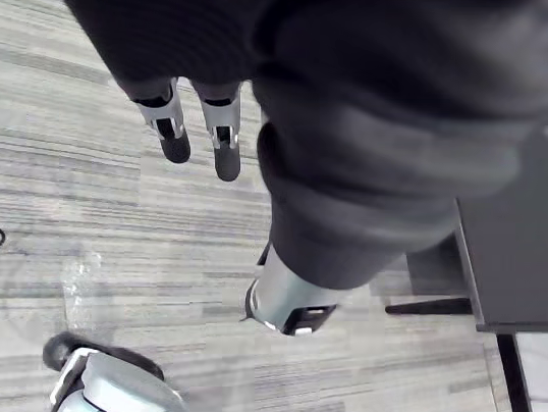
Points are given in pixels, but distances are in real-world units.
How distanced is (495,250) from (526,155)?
16.0 cm

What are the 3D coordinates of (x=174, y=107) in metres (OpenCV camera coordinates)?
(-0.048, -0.047, 0.150)

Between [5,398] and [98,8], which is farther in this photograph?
[5,398]

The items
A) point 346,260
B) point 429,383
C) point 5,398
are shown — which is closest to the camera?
point 346,260

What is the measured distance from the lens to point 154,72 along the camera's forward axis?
8.2 cm

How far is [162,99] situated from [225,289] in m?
0.545

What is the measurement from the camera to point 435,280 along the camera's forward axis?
94.8 centimetres

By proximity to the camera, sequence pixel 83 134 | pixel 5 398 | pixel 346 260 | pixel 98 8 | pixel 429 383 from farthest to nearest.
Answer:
pixel 429 383
pixel 83 134
pixel 5 398
pixel 346 260
pixel 98 8

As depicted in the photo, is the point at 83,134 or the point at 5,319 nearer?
the point at 5,319

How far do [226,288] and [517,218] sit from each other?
0.528m

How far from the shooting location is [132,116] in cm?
65.4

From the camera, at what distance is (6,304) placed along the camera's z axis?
471 millimetres

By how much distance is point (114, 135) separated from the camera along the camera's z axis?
62.2cm

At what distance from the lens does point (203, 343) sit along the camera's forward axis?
1.914 ft

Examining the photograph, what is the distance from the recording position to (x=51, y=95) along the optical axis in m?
0.588

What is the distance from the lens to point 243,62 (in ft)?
0.230

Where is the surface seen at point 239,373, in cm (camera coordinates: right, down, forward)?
(-6.9, 33.6, 60.3)

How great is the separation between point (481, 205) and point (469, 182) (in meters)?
0.600

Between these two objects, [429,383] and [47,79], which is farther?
[429,383]

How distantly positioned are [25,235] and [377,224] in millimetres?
621

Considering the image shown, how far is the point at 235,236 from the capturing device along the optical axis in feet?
2.214

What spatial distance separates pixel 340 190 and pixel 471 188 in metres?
0.028

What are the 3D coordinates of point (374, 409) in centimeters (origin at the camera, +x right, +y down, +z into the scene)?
(23.4, 47.7, 71.5)
